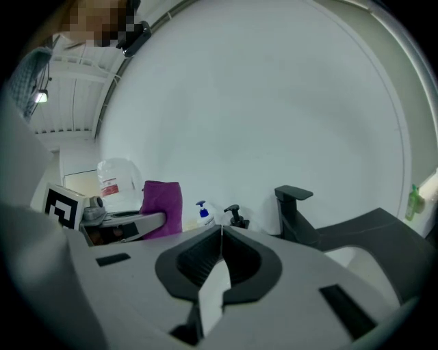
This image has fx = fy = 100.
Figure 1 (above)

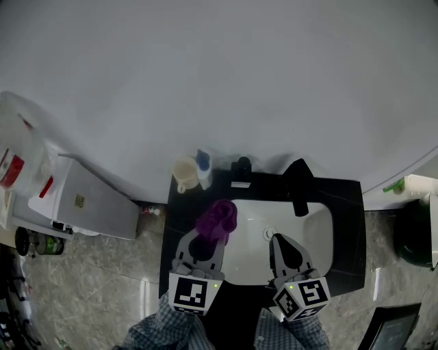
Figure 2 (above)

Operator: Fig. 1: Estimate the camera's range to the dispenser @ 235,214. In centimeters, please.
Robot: roughly 32.9 centimeters
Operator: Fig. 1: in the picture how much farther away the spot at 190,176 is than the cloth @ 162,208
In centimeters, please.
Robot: roughly 25.9 centimeters
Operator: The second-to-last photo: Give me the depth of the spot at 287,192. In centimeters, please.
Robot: roughly 21.4 centimeters
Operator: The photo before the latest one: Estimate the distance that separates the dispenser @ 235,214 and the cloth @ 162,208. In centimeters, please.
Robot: roughly 24.0 centimeters
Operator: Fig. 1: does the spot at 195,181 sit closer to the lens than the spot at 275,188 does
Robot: no
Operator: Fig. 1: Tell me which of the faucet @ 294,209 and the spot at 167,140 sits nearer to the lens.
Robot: the faucet @ 294,209
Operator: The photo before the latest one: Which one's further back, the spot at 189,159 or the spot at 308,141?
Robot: the spot at 189,159
